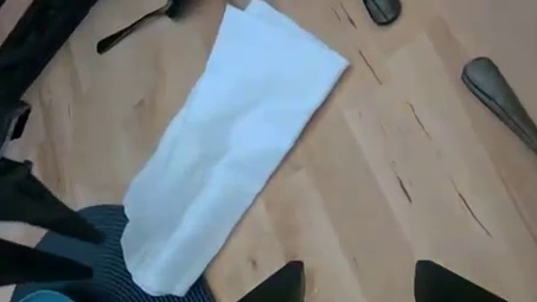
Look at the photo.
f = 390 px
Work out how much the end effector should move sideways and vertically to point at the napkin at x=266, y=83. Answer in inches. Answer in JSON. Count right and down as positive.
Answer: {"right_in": -2, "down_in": -2}
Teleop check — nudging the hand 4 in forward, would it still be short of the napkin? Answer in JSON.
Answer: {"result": true}
